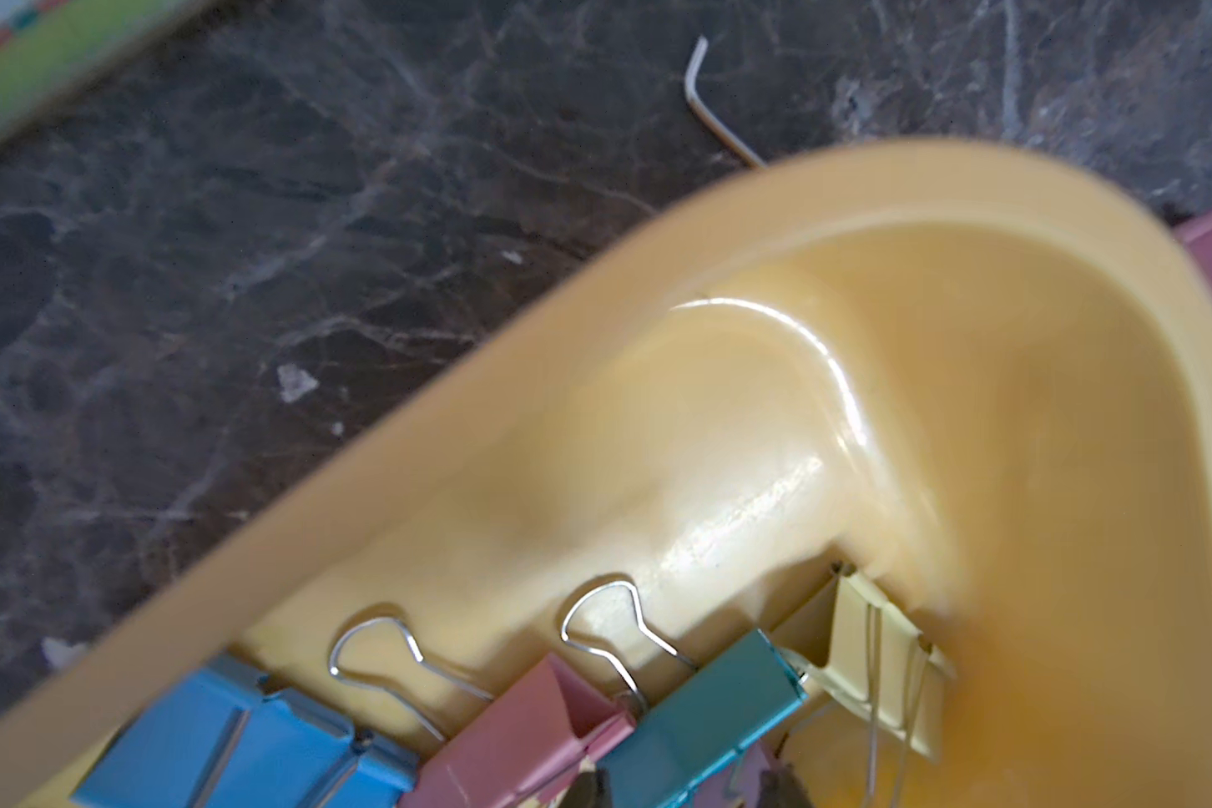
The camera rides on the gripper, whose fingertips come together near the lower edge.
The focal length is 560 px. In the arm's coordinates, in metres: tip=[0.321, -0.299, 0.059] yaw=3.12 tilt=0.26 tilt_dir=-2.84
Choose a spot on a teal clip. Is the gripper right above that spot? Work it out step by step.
Teal clip: at (700, 730)
Where the gripper would land: (643, 648)
Offset right in the image ≈ 0.010 m
Offset up in the image ≈ -0.015 m
Image right, in the arm's axes = (cos(yaw), sin(yaw)) = (cos(3.12), sin(3.12)) = (-1.000, 0.022)
Image up, in the arm's axes = (-sin(yaw), cos(yaw)) = (-0.022, -1.000)
Move = offset right * image right + offset up * image up = 0.010 * (-1.000, 0.022) + (-0.015) * (-0.022, -1.000) = (-0.010, 0.015) m
New position = tip + move = (0.321, -0.299) + (-0.010, 0.015) = (0.311, -0.284) m
Length of the move = sqrt((-0.010)^2 + 0.015^2) = 0.018 m
Lined up (within 0.02 m)? 0.018 < 0.02, so yes
